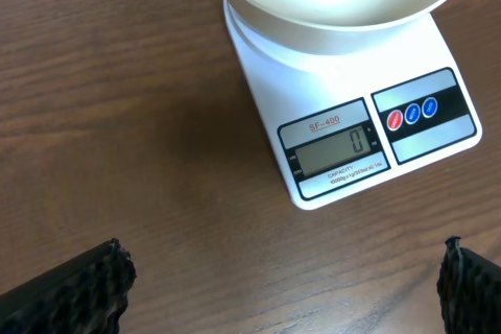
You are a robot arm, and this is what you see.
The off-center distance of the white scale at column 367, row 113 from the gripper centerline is 5.7 cm right.
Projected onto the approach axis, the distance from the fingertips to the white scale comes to 15.9 cm.
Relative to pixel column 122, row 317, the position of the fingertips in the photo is higher.
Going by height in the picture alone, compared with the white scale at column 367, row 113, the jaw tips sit lower.
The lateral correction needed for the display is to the right.
